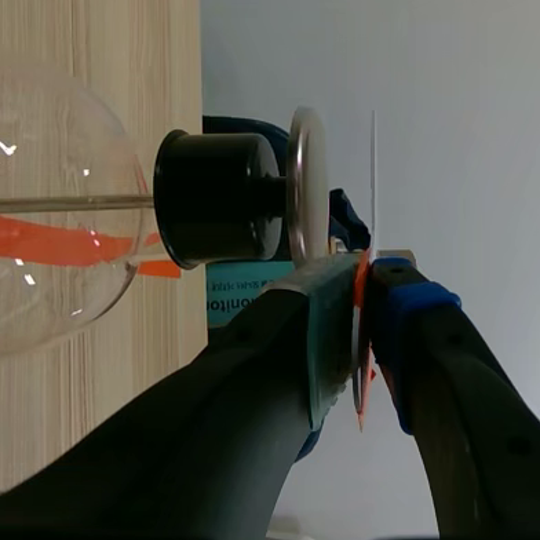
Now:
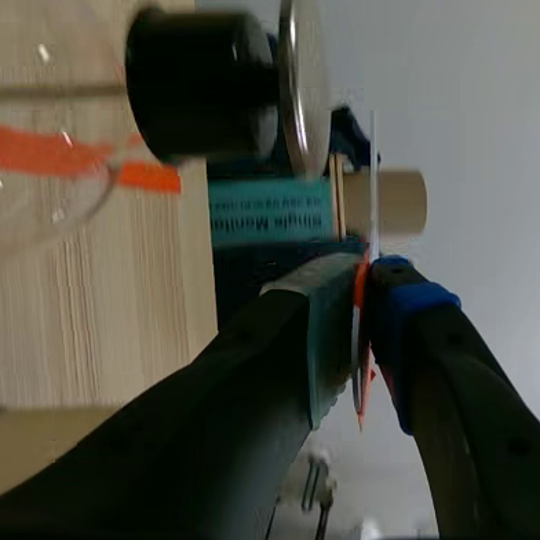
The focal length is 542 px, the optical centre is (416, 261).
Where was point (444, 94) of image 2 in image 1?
[434, 177]
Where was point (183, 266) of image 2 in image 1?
[179, 346]
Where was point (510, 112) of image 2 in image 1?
[497, 193]
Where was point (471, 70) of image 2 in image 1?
[460, 155]
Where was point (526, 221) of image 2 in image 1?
[516, 297]
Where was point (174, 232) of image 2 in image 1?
[172, 313]
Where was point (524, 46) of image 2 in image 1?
[509, 133]
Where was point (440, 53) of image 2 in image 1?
[430, 139]
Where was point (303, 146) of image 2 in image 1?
[305, 252]
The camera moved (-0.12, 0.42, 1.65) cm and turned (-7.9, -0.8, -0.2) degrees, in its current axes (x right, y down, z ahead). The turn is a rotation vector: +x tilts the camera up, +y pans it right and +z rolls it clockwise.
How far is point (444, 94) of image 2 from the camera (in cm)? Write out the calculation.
Match in image 1: (434, 177)
Lens distortion: small
Without the rotation = (434, 177) rotated by (7.9, 0.8, 0.2) degrees = (443, 98)
Disparity in y = 98 − 94 = 4 px, too small to triangulate
Depth by eye ≈ 94.8 cm
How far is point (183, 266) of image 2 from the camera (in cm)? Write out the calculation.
Match in image 1: (179, 346)
Lens distortion: small
Without the rotation = (179, 346) rotated by (7.9, 0.8, 0.2) degrees = (191, 270)
Disparity in x = 191 − 183 = 8 px, too small to triangulate
Depth by eye ≈ 42.0 cm
